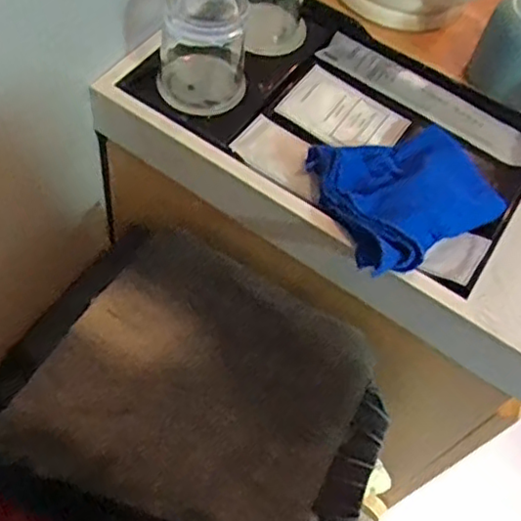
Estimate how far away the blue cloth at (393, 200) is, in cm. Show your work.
Opposite edges: (336, 221), (461, 145)
True span ≈ 11.2 cm
Span in the image = √((461 − 336)² + (221 − 145)²) = 146 px
Focal length ≈ 660 px
Distance = focal length × true span ÷ span in the image = 660 × 11.2 ÷ 146 = 50.6 cm
